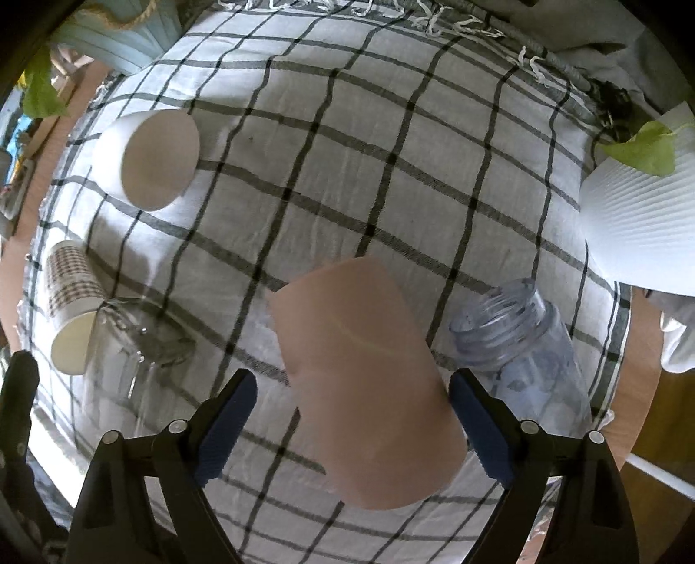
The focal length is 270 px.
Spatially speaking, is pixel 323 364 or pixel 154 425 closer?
pixel 323 364

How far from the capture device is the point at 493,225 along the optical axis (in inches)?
6.32

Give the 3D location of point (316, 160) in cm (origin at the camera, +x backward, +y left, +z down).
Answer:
(-15.8, 2.3, -9.0)

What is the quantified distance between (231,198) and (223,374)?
11.6 centimetres

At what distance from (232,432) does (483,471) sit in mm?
191

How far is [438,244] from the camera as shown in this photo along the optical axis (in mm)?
160

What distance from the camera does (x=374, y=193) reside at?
0.521 ft

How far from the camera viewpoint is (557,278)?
0.16 m

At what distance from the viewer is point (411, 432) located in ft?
0.31

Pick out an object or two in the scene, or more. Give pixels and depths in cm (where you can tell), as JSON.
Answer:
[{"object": "white ribbed plant pot", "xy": [639, 230]}, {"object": "pink cup", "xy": [369, 382], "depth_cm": 9.8}, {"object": "clear plastic bottle", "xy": [517, 343]}]

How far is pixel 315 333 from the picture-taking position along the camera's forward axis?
10.4 centimetres

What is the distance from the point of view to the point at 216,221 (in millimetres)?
156

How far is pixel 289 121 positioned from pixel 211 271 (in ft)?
0.39

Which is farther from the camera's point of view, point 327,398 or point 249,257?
point 249,257

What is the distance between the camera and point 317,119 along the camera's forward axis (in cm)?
15.7

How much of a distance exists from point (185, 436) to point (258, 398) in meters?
0.10

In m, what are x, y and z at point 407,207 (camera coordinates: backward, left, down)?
(-0.160, -0.035, -0.058)
